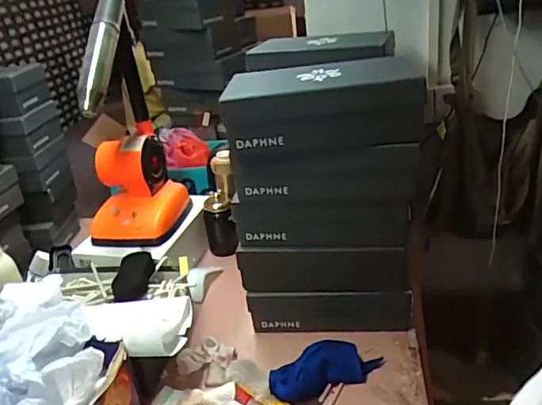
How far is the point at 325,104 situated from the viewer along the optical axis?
0.71 meters

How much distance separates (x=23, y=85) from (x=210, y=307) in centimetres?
64.3

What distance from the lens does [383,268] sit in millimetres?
849

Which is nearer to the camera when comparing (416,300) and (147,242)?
(416,300)

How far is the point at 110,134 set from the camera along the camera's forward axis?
2.80 m

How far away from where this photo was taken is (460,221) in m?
1.31

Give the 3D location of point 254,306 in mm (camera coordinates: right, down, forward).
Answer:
(-30, 195, 915)

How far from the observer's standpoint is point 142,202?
107.7 centimetres

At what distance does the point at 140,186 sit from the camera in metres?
1.06

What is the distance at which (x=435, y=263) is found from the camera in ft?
4.32

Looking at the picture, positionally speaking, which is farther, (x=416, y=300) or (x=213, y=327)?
(x=213, y=327)

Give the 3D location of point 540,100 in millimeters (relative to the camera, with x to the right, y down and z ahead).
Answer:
(652, -247, 1184)

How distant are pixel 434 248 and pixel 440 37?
1.868 ft

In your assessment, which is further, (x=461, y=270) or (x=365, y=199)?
(x=461, y=270)

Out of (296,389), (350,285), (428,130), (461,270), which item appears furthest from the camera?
(461,270)

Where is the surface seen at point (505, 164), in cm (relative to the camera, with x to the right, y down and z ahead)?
(57.8, -9.4, 120.1)

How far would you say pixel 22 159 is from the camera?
1.11m

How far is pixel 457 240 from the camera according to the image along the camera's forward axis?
1.32 metres

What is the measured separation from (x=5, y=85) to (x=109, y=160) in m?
0.27

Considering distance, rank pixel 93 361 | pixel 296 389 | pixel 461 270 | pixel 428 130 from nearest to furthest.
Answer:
pixel 93 361
pixel 296 389
pixel 428 130
pixel 461 270

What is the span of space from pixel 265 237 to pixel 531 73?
818 mm

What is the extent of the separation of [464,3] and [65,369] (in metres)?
1.18

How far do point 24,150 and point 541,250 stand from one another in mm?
1340
